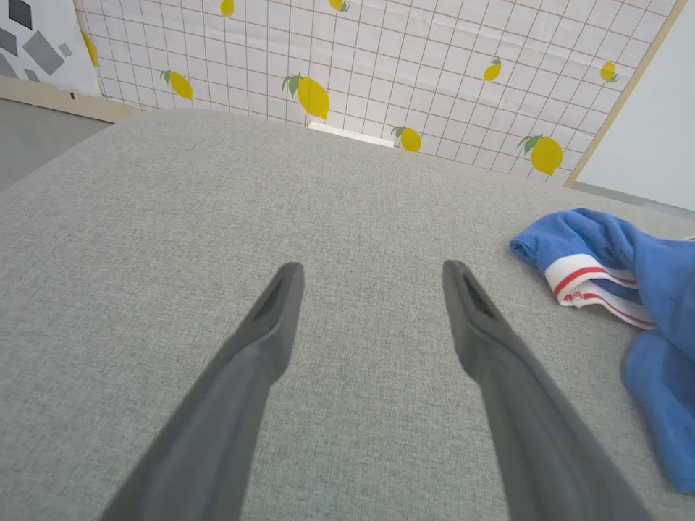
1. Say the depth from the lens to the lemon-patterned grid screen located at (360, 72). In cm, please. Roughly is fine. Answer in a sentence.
The depth of the lemon-patterned grid screen located at (360, 72) is 78 centimeters.
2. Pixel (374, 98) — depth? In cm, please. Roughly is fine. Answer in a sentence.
Relative to the camera, pixel (374, 98) sits at a depth of 82 centimeters.
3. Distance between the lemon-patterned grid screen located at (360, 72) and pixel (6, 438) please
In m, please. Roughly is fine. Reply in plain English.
Straight-line distance, the lemon-patterned grid screen located at (360, 72) to pixel (6, 438): 0.83 meters.
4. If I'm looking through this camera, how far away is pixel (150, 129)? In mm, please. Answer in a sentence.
The range from the camera to pixel (150, 129) is 339 millimeters.
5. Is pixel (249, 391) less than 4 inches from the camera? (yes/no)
Yes
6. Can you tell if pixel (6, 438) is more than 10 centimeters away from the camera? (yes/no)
Yes
